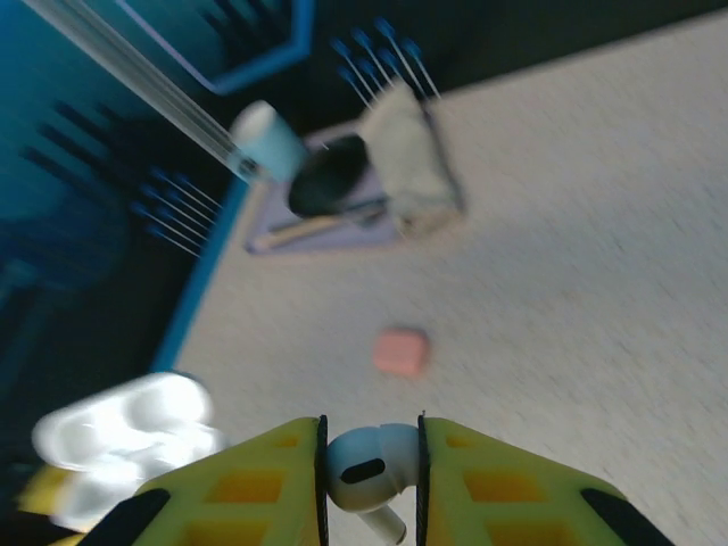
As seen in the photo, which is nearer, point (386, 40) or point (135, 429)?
point (135, 429)

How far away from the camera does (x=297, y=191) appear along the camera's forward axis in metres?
0.69

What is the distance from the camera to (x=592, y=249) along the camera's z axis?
0.41m

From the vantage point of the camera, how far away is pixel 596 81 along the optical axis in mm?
493

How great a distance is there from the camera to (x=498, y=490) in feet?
0.23

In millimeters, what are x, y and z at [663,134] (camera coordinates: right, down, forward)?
(283, -135, 418)

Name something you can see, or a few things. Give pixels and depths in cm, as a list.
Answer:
- tiny white plastic earbud (364,464): 8.0 cm

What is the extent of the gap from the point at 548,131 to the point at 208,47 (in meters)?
0.51

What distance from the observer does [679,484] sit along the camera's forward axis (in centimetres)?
29.4

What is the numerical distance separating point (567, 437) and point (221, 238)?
660 millimetres

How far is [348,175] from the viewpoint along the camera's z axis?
2.114ft

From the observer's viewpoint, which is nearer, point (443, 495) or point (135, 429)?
point (443, 495)

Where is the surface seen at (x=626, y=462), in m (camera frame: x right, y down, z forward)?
(0.187, 0.133, 0.316)

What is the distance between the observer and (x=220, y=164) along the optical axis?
867mm

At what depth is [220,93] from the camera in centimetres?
75.2

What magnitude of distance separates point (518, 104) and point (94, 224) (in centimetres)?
63.6

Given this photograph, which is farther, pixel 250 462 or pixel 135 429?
pixel 135 429

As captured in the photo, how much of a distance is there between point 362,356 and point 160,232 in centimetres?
47.4
